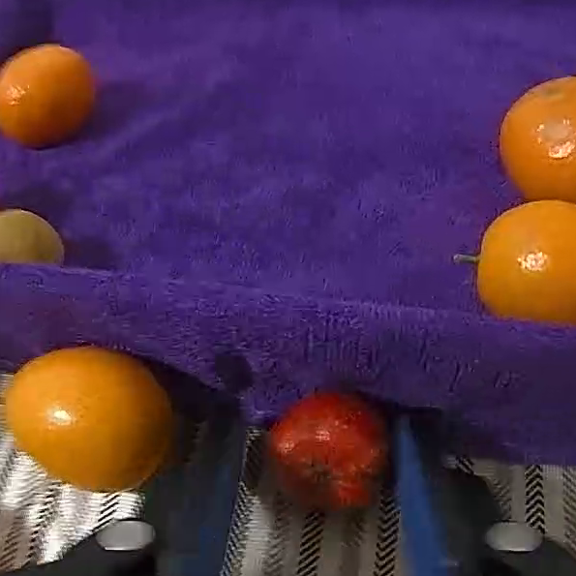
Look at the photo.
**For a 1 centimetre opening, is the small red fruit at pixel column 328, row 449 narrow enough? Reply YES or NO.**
NO

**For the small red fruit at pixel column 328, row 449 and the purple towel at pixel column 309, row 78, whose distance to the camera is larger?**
the purple towel

